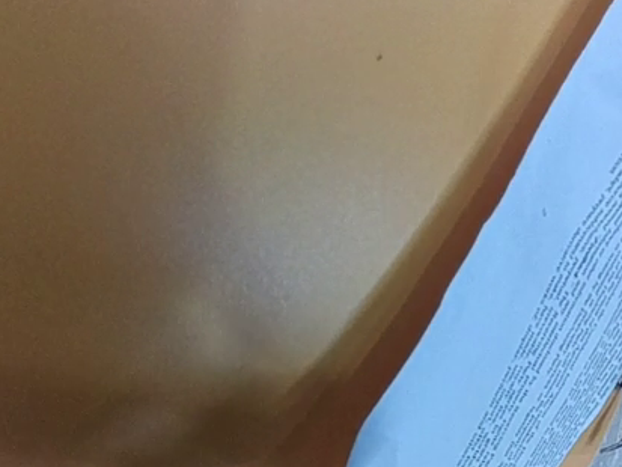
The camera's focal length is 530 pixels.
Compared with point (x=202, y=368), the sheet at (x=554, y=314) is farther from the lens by 0.055 metres.
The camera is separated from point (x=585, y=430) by 0.201 metres.
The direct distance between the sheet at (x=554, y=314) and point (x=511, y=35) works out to 0.085 metres.
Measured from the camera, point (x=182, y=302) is 0.087 metres away.
